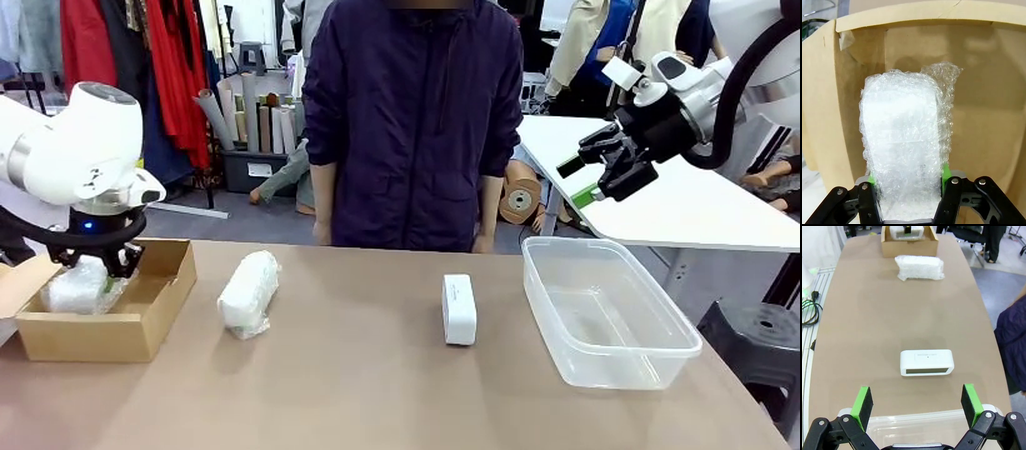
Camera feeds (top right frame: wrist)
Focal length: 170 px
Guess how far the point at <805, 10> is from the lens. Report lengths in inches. 48.1 inches.
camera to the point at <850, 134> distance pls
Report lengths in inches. 6.0 inches.
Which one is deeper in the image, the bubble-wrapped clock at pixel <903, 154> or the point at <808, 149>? The point at <808, 149>.
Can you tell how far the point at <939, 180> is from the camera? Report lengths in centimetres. 10.9 centimetres.
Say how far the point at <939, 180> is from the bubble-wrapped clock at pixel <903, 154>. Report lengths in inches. 1.3 inches.
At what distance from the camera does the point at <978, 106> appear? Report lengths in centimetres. 18.2 centimetres.
